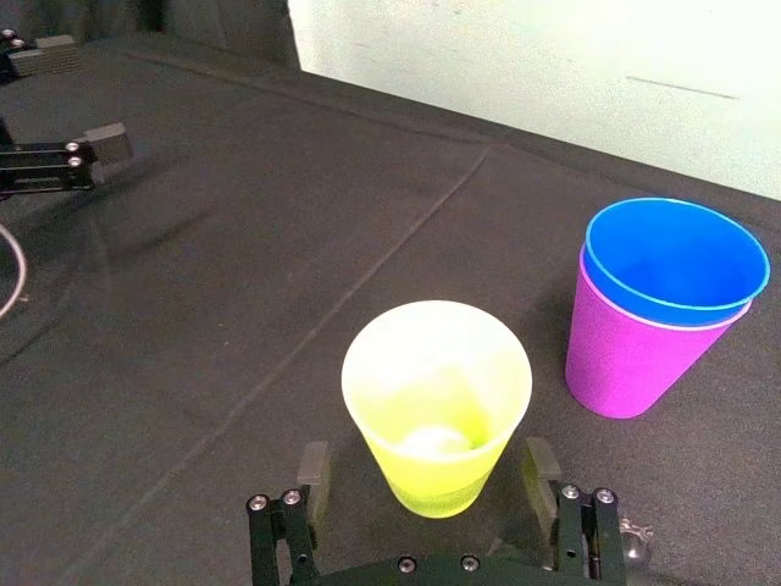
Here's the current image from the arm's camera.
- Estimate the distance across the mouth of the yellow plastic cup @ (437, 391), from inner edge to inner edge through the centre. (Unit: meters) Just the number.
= 0.057
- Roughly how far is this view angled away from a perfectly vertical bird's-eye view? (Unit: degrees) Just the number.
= 43
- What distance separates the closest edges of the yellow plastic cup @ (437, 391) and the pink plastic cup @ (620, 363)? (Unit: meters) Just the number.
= 0.041
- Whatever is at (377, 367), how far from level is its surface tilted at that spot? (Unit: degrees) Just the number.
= 81
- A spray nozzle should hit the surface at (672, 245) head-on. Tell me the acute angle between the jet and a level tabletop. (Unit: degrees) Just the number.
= 5
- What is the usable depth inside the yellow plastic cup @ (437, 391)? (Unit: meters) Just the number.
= 0.078
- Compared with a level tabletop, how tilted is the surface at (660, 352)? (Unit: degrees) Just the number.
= 83
